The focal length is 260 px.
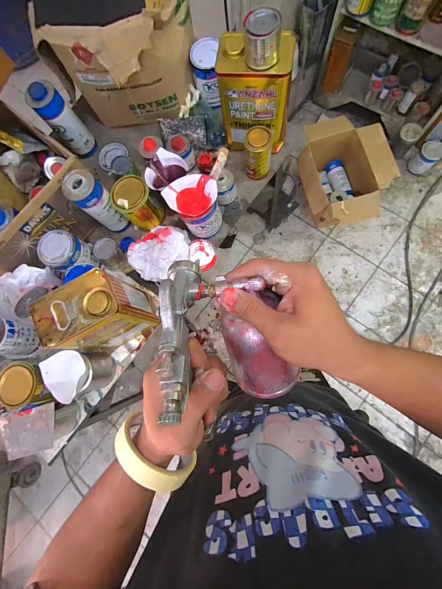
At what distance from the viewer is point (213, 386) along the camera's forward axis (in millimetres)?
206

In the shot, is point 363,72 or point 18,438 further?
point 363,72

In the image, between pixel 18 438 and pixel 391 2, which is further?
pixel 391 2

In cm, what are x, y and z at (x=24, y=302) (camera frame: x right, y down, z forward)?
(-48.0, 1.8, 63.7)

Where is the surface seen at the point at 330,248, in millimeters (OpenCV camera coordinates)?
(601, -252, 1438)

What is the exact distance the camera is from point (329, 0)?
47.84 inches

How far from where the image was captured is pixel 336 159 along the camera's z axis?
1447mm

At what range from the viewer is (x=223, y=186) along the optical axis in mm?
722

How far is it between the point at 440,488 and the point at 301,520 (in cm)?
12.7

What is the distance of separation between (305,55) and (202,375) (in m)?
1.817

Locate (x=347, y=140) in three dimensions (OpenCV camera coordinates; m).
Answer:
(0.635, -0.774, 1.305)

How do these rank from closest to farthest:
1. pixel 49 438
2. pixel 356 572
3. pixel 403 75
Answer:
pixel 356 572, pixel 49 438, pixel 403 75

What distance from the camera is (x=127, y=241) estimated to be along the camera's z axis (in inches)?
31.72

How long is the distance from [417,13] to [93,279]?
62.33 inches

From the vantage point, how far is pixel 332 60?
1.335 meters

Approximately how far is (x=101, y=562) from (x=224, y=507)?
136 millimetres

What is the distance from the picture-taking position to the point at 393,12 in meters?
1.055

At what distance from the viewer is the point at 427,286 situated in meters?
1.353

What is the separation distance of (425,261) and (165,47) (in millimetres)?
1480

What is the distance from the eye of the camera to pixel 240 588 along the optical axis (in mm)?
189

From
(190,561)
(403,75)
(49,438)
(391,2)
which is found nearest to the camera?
(190,561)

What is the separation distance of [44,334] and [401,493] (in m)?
0.580
